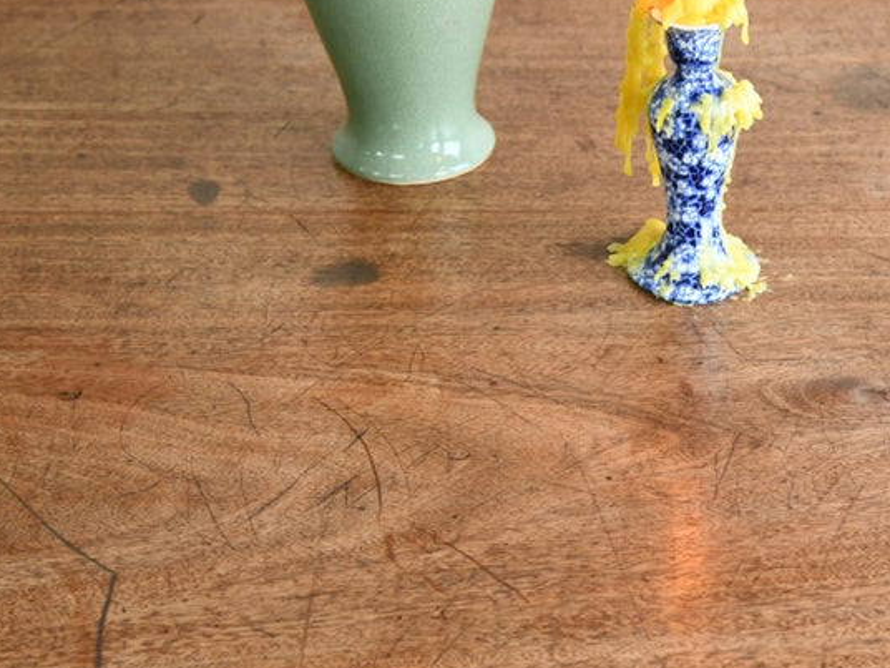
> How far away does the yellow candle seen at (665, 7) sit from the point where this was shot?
69.4 inches.
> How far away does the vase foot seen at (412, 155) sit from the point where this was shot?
75.6 inches.
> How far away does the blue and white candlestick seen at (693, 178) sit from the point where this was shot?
70.6 inches.
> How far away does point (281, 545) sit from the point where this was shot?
64.7 inches.
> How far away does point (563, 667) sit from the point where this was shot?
61.8 inches.
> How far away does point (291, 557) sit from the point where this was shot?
64.4 inches.
